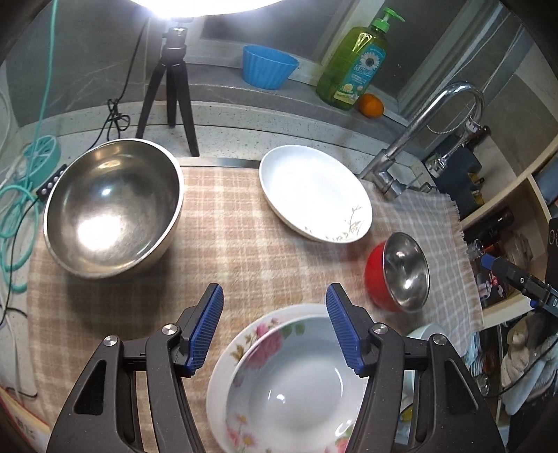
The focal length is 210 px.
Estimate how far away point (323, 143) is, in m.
0.466
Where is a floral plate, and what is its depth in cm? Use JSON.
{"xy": [223, 366], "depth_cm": 15.4}
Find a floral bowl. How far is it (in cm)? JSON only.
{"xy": [289, 387], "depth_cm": 17.4}
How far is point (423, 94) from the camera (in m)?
0.488
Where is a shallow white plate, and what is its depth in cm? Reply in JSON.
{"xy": [314, 192], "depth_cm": 32.7}
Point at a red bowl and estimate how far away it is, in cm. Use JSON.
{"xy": [398, 272], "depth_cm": 28.0}
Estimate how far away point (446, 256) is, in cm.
40.4
